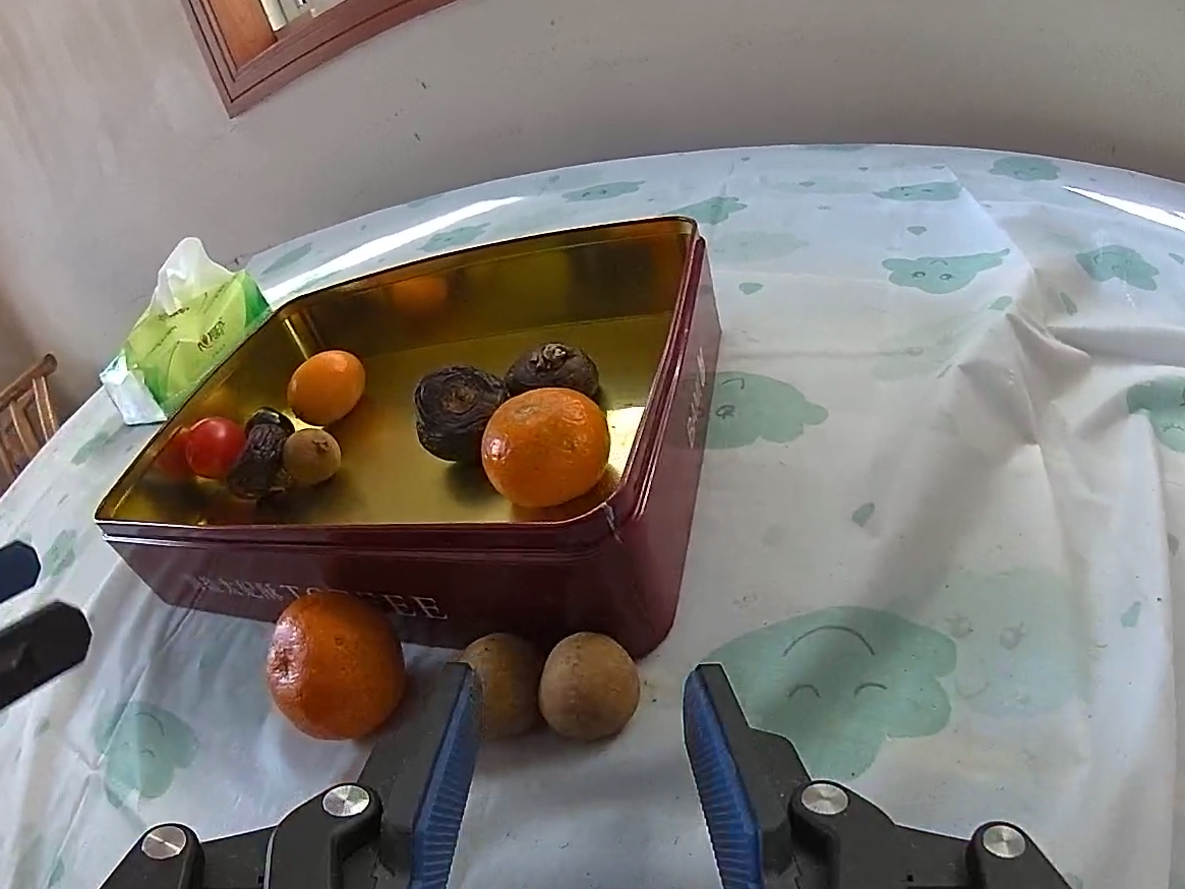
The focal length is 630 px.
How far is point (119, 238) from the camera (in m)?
1.034
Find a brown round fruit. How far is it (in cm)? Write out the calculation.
Location: (591, 680)
Edges: (588, 633), (588, 739)
Size in pixels = 739 - 633 = 106 px
Real size ≈ 2.5 cm
Distance = focal length × real size / size in pixels = 630 × 2.5 / 106 = 14.9 cm
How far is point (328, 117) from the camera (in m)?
0.677
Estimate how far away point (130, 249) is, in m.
1.049
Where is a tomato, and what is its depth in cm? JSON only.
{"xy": [218, 437], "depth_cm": 25.3}
